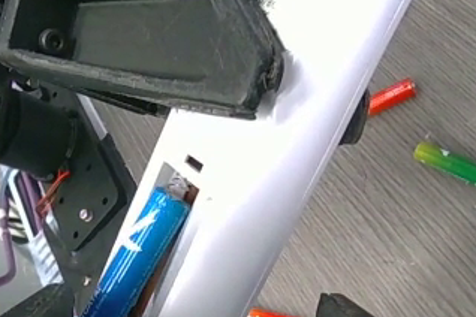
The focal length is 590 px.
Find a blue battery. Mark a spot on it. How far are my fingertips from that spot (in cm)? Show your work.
Where the fingertips would meet: at (193, 299), depth ≈ 14.9 cm
Blue battery: at (163, 214), depth ≈ 14.0 cm
Forward = object depth − fingertip depth = 14.0 − 14.9 = -0.9 cm
Right of the fingertips ≈ -0.7 cm
Down from the fingertips ≈ -2.1 cm
Total distance = √(forward² + right² + down²) = √((-0.9)² + (-0.7)² + (-2.1)²) = 2.4 cm
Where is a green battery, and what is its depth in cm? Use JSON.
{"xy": [466, 169], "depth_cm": 28.6}
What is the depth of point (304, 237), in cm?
34.8
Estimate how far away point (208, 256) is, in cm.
13.1
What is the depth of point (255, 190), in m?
0.124
